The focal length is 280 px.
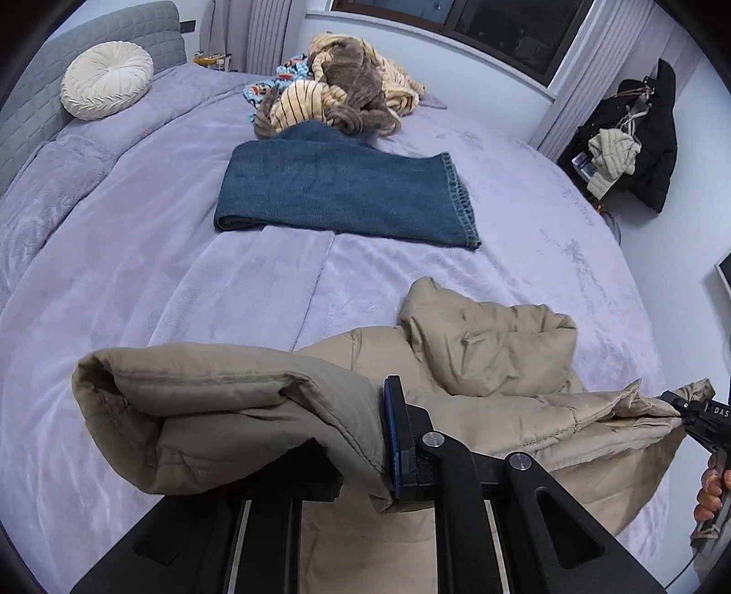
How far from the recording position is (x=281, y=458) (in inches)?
2.83

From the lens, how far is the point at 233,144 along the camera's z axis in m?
0.456

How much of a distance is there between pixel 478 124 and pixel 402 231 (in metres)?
0.947

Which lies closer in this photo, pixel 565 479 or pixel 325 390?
pixel 325 390

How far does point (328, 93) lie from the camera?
46.4 cm

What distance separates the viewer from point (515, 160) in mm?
834

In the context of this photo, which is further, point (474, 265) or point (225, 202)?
point (474, 265)

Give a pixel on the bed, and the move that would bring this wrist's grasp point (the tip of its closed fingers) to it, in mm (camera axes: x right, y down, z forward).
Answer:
[137,283], offset (-297, -70, 146)

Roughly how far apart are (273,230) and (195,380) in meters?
0.356

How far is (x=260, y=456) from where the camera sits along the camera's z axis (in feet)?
0.206

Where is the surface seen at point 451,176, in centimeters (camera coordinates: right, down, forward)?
(16.9, -26.9, 50.0)

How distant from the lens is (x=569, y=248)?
24.15 inches

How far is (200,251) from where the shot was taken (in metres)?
0.334

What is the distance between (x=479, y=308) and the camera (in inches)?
13.78

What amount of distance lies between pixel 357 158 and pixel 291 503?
1.732ft

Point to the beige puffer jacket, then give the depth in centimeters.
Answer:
(480, 347), 30.0 centimeters

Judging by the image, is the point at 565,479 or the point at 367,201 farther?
the point at 367,201

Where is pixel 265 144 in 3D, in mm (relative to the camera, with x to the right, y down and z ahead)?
(-182, -300, 421)

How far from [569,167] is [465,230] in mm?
1578
